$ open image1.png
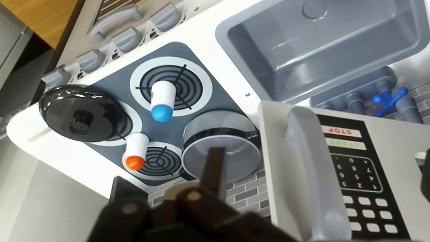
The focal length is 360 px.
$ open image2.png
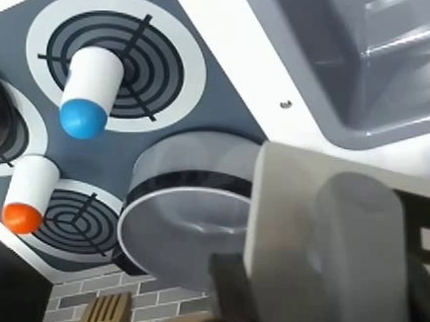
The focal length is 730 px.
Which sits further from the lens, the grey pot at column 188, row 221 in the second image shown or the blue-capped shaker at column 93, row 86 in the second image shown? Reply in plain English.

In terms of distance to the camera, between the blue-capped shaker at column 93, row 86 in the second image shown and the grey pot at column 188, row 221 in the second image shown the larger belongs to the grey pot.

